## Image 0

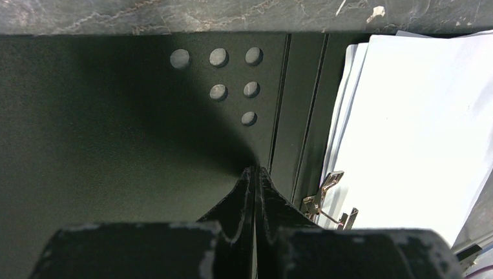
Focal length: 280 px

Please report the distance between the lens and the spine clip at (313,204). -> About 19.1 centimetres.
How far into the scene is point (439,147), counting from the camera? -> About 21.8 centimetres.
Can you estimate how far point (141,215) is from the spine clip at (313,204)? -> About 11.1 centimetres.
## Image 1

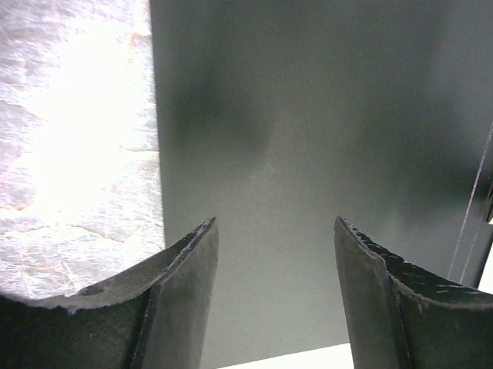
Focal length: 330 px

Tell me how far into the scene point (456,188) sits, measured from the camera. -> About 24.6 centimetres.
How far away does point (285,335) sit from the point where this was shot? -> About 26.3 centimetres.
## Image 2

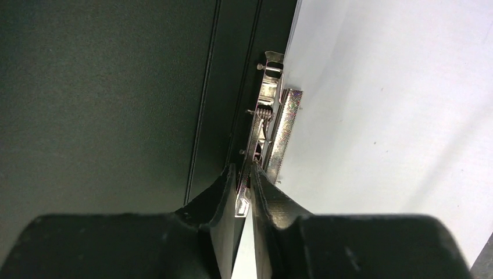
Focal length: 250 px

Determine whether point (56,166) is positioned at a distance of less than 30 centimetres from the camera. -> Yes.
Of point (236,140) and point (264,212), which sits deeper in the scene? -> Point (236,140).
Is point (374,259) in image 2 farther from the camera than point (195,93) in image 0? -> No.
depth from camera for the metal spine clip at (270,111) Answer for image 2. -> About 14.3 centimetres.
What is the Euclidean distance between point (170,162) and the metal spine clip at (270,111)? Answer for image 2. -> About 6.5 centimetres.
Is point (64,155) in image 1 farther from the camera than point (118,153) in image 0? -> Yes.
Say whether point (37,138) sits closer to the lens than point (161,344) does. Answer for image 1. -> No.
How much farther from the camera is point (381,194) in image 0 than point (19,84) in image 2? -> 10.4 centimetres.
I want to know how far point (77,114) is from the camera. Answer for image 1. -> About 17.4 centimetres.
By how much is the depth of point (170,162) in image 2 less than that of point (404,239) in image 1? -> 10.8 centimetres.
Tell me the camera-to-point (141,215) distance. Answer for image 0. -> About 14.0 centimetres.
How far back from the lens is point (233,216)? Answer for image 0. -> About 8.2 centimetres.
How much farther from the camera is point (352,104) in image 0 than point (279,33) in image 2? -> 2.3 centimetres.
